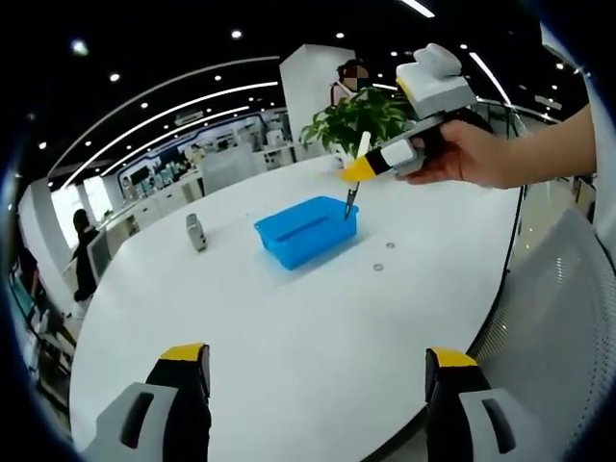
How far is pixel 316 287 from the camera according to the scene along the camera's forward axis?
291 mm

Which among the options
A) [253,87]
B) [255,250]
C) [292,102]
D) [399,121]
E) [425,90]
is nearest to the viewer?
[425,90]

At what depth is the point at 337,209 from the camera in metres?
0.418

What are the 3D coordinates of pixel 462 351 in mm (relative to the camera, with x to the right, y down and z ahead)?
(158, 113, 163)

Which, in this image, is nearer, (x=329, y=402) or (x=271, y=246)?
(x=329, y=402)

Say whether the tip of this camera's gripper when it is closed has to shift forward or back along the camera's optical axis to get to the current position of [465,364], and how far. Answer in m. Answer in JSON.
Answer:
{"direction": "back", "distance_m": 0.048}

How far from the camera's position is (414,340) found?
194 mm

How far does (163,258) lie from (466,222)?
77.8 centimetres

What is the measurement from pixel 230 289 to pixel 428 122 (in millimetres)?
357

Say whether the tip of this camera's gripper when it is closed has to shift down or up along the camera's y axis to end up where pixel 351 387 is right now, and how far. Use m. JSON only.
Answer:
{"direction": "down", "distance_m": 0.077}

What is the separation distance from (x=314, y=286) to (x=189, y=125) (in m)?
5.189

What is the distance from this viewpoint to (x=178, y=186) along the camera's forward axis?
197.0cm

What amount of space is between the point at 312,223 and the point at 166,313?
356 mm

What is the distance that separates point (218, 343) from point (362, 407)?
193mm

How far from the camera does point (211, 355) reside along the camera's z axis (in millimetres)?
210

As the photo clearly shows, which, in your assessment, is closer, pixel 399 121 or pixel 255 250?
pixel 255 250

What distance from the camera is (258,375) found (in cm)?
18.6

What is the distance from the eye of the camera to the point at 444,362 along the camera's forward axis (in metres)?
0.074

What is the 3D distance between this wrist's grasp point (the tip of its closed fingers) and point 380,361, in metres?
0.108

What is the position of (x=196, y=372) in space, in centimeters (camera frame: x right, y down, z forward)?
(-5.7, 5.7, 6.9)

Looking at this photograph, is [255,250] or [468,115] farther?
[255,250]

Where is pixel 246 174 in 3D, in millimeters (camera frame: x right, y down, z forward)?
(-614, -640, 1570)

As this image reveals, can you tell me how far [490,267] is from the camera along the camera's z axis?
24.9cm

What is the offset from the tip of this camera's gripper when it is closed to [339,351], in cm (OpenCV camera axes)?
(1.8, 5.3, 8.6)

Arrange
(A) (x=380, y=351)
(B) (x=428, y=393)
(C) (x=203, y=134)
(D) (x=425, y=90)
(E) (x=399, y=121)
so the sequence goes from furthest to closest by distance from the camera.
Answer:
(C) (x=203, y=134)
(E) (x=399, y=121)
(A) (x=380, y=351)
(D) (x=425, y=90)
(B) (x=428, y=393)

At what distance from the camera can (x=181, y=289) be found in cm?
33.0

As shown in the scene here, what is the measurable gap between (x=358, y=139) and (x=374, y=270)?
20.23 inches
